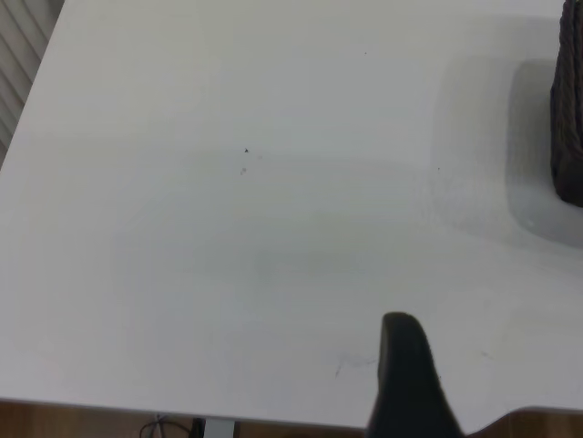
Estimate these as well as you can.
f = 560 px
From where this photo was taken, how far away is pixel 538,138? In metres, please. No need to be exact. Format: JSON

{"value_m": 0.52}

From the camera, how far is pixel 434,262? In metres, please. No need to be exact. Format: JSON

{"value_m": 0.46}

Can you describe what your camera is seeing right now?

I see a mostly bare white tabletop with a few small dark specks and faint marks on it. A dark, textured object is partly visible at the right edge, and a blurry dark finger, probably my gripper's, reaches in from the bottom. Below the table's near edge there is a strip of brown surface with a dark cable.

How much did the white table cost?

I can't tell that from a photo.

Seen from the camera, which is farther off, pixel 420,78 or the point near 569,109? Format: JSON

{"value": "pixel 420,78"}

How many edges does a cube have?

Twelve.

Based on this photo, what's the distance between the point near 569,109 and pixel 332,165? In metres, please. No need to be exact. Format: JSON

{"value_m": 0.19}

